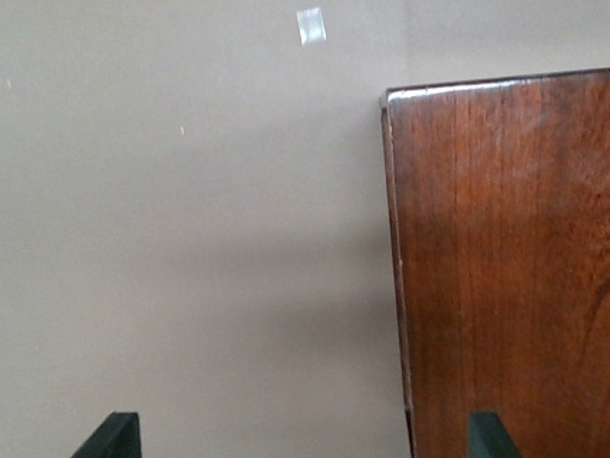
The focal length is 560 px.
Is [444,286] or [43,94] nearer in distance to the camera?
[444,286]

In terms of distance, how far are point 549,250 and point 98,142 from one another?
0.449 metres

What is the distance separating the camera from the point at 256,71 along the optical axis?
1.819 ft

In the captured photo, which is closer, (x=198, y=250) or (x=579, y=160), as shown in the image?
(x=579, y=160)

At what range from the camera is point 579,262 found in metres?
0.357

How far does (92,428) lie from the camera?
653mm

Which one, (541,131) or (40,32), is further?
(40,32)

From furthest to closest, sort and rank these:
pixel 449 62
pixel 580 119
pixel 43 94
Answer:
pixel 43 94 → pixel 449 62 → pixel 580 119

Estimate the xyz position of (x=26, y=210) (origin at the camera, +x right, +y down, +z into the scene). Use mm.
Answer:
(-295, -20, 607)

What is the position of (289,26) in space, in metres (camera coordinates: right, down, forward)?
(-0.015, -0.198, 0.543)

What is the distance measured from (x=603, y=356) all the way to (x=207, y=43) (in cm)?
44.5

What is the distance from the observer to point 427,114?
0.345 m

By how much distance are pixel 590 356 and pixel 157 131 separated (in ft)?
1.458

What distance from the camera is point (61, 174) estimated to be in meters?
0.595

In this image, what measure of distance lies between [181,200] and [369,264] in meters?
0.208

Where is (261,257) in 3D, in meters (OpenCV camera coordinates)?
(-0.045, 0.030, 0.592)

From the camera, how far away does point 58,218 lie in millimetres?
605

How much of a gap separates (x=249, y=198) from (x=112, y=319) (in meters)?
0.205

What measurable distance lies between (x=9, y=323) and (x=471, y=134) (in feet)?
1.792

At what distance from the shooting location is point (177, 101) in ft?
1.863

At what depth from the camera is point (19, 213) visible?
1.995 feet

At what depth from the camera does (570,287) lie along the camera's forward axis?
1.183 feet

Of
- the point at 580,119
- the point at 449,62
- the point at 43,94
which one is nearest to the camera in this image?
the point at 580,119
